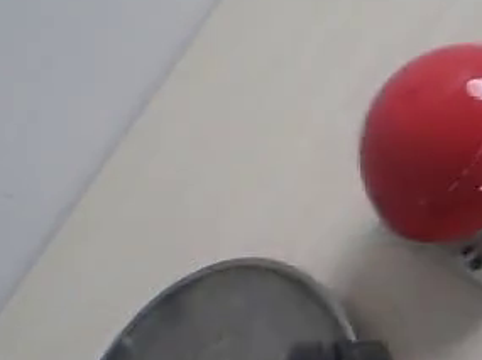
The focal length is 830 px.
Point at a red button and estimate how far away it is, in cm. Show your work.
Position in the image: (457, 137)
Endpoints: (457, 44), (457, 239)
Size in pixels = 239 - 44 = 195 px
Actual size ≈ 7.8 cm
Distance = focal length · actual size / size in pixels = 830 · 7.8 / 195 = 33.2 cm
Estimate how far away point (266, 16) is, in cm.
55.8
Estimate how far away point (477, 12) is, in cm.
44.1
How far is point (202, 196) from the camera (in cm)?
50.8
